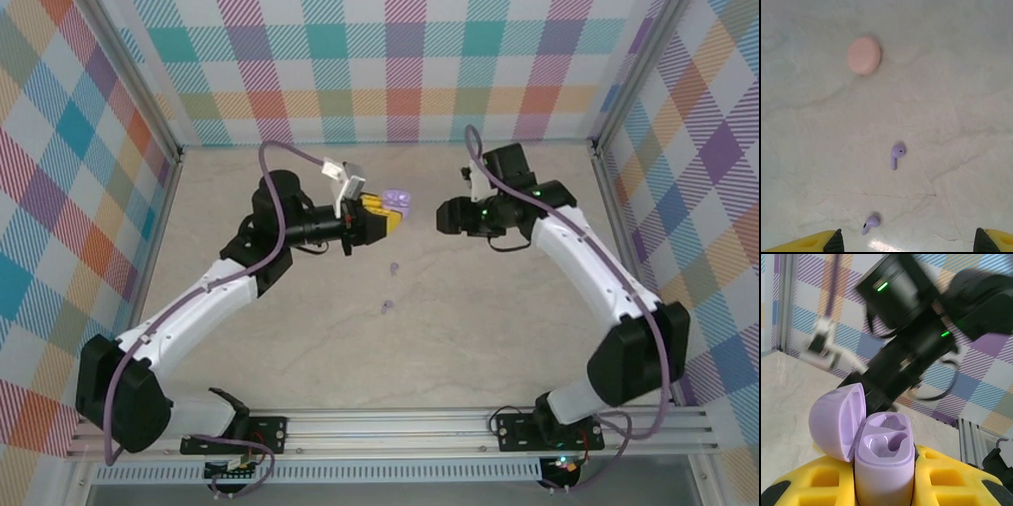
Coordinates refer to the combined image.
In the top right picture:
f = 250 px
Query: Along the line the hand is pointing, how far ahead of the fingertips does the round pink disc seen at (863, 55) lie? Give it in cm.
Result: It's 27.0 centimeters.
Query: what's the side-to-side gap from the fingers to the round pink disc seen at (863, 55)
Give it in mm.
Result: Just about 55 millimeters left.
